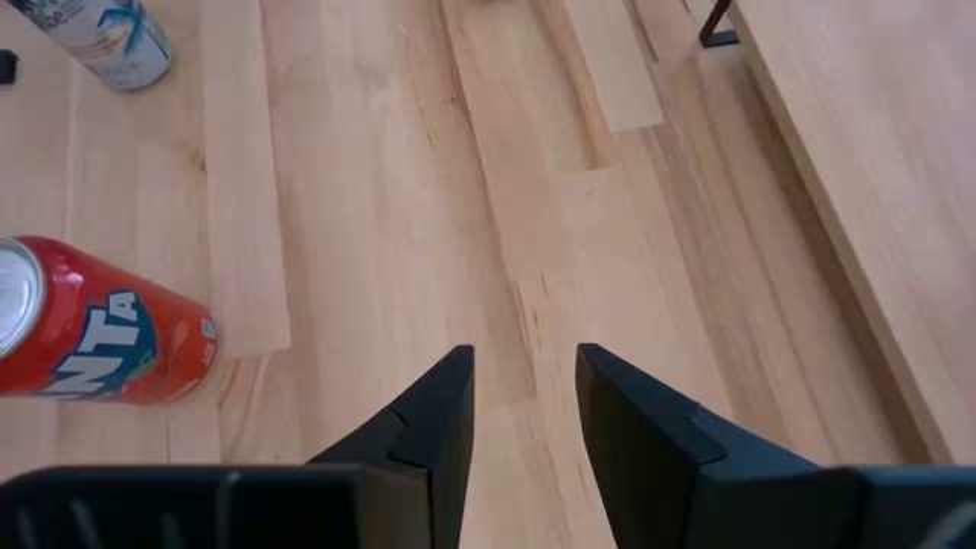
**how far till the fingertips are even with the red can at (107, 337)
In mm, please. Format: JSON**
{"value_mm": 89}

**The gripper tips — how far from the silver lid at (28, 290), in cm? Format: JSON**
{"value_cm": 19.7}

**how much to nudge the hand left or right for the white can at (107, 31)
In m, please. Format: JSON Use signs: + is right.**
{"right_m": -0.248}

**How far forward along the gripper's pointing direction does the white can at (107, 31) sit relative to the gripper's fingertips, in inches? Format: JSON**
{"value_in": 9.7}

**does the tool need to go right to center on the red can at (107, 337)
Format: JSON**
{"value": false}

